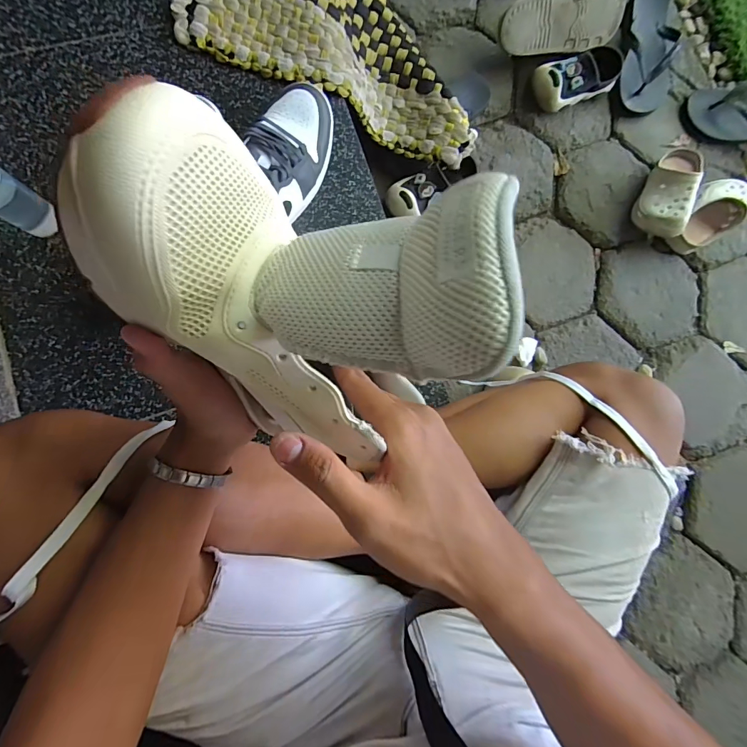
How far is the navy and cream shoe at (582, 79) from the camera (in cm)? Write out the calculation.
Edge pixels: (531, 90), (623, 60)
True span across the view ≈ 17.8 cm
Span in pixels = √((623 - 531)² + (90 - 60)²) = 97 px
Focal length ≈ 410 px
Distance from the camera = focal length × true span / span in pixels = 410 × 17.8 / 97 = 75.2 cm
